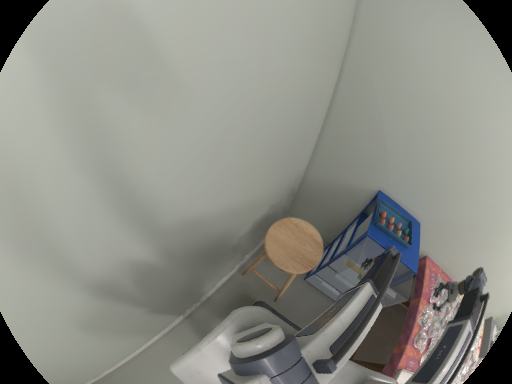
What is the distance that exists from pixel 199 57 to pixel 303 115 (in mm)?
528

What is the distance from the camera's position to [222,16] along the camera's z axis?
16.6 centimetres

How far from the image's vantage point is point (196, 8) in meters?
0.130

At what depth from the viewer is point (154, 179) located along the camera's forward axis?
279 mm

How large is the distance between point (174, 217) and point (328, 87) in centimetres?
84.3

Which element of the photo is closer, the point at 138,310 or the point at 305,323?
the point at 138,310

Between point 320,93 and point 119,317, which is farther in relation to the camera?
point 320,93

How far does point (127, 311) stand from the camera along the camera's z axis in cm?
38.9

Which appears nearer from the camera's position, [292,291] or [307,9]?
[307,9]

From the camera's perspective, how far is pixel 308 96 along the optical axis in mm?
567

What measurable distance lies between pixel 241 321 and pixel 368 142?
98.2cm

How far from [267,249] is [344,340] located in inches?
25.23

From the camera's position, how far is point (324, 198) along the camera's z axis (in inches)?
47.80

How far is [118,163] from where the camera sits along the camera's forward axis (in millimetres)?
201

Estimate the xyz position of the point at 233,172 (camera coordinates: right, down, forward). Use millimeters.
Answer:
(-65, -56, 486)

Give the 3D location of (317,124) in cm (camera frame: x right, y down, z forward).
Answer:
(33.7, -37.0, 84.0)

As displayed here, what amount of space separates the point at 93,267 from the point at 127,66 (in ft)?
1.273

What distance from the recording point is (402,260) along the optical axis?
55.1 centimetres

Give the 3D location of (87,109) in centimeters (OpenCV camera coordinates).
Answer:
(-21.0, -10.3, 11.8)

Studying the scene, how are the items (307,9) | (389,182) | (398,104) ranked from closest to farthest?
(307,9)
(398,104)
(389,182)

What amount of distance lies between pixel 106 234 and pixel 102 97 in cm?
24.7

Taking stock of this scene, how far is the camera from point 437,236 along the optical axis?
63.3 cm

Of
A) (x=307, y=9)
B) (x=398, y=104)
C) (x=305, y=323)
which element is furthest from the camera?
(x=305, y=323)
